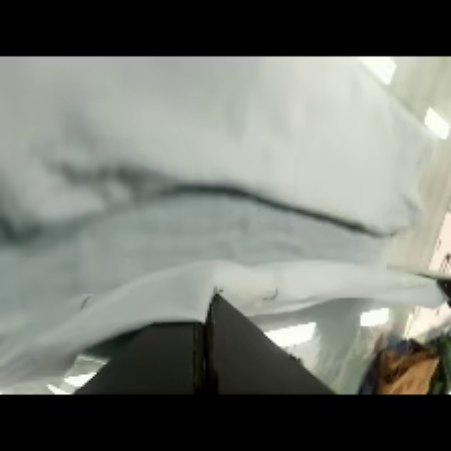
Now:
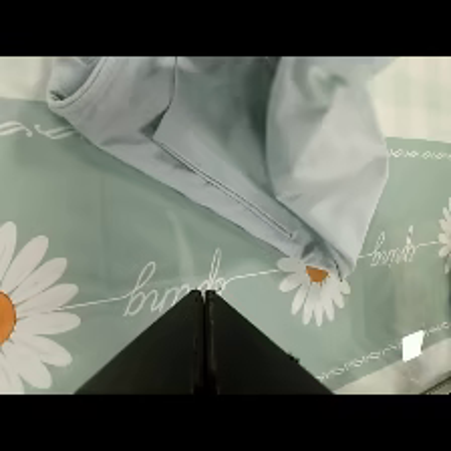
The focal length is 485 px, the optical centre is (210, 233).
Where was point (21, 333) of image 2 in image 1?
out of view
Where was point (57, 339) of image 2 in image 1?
out of view
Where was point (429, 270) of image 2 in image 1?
[357, 370]
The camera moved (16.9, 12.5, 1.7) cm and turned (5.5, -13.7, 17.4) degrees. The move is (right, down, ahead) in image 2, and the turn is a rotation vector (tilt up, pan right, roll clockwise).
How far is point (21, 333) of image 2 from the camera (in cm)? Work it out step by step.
Same point in image 1: out of view, so can't triangulate
Depth by eye: about 29.4 cm
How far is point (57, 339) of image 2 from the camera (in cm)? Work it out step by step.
Same point in image 1: out of view, so can't triangulate
Depth by eye: about 30.9 cm
